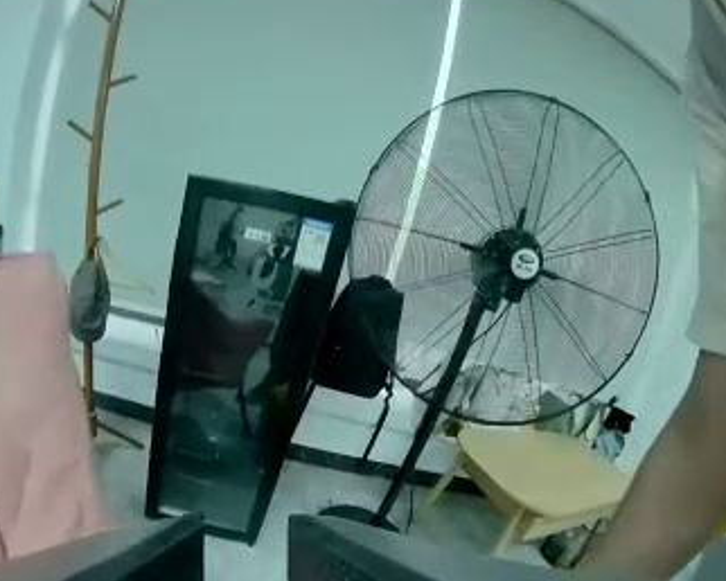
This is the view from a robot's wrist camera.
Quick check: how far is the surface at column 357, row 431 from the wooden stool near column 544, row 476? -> 76.6 centimetres.
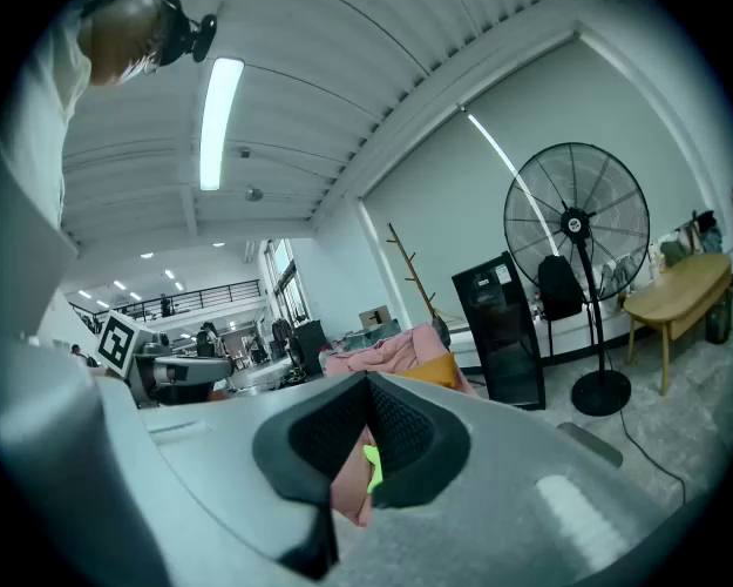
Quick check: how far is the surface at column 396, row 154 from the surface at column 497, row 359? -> 228.5 centimetres.
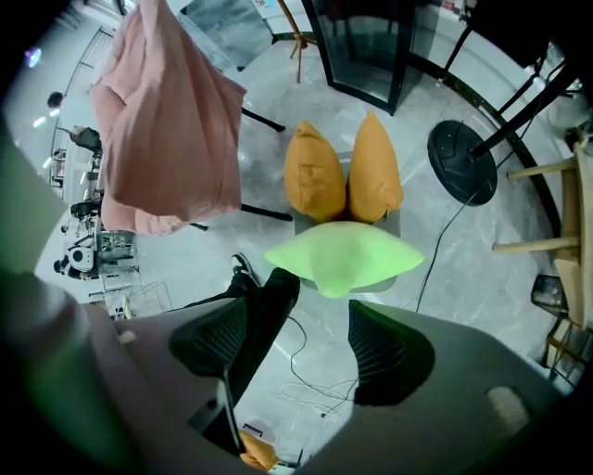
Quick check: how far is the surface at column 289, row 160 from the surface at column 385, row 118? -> 64.2 centimetres.
